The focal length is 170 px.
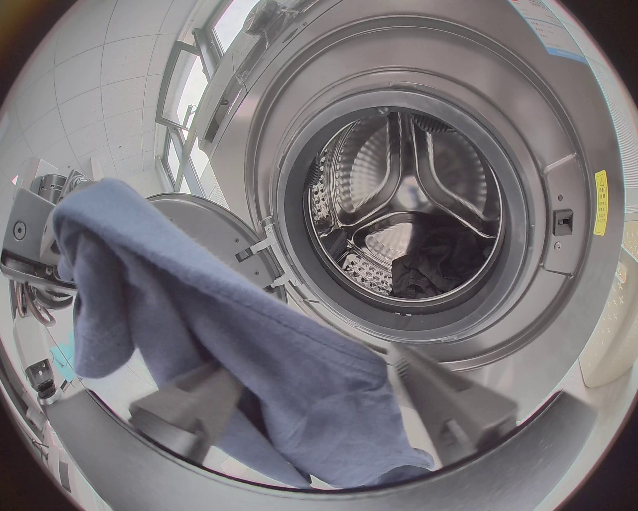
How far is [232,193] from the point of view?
31.5 centimetres

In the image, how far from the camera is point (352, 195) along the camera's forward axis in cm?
49.2

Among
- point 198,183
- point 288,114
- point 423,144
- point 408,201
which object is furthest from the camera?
point 198,183

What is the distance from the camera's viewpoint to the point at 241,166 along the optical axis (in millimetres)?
258

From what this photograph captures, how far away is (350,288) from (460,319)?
0.197 meters

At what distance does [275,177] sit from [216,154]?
180mm

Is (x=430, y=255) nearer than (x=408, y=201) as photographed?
Yes

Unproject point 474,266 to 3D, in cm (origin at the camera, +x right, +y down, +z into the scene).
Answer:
(28.9, 2.0, 25.6)

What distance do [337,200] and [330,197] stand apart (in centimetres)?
2.6

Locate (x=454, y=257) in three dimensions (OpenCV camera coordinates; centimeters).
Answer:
(26.0, 0.4, 28.0)

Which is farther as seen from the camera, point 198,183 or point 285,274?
point 198,183

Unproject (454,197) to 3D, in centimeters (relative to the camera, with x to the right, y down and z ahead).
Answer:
(30.3, -13.1, 31.4)

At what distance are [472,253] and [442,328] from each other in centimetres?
18.4

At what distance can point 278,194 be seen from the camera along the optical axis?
0.778ft

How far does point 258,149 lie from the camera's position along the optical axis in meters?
0.220

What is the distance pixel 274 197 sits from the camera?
0.822 feet

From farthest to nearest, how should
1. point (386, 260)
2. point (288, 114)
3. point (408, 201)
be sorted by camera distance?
point (386, 260) → point (408, 201) → point (288, 114)

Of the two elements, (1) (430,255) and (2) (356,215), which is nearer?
(1) (430,255)

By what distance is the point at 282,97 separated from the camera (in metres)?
0.157

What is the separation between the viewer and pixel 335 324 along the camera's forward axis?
332mm

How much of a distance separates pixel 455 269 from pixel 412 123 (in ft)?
1.079

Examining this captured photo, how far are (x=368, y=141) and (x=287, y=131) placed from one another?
0.299m

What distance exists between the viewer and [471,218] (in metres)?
0.309
